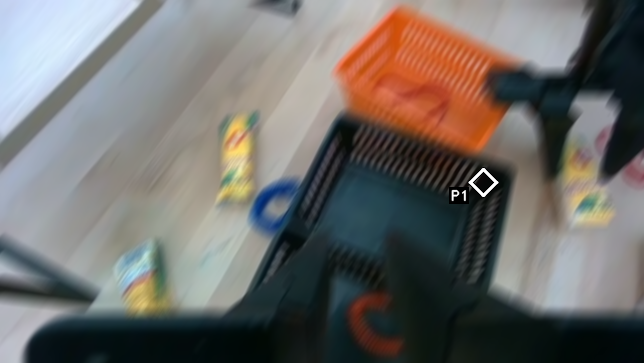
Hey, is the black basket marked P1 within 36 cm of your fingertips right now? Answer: yep
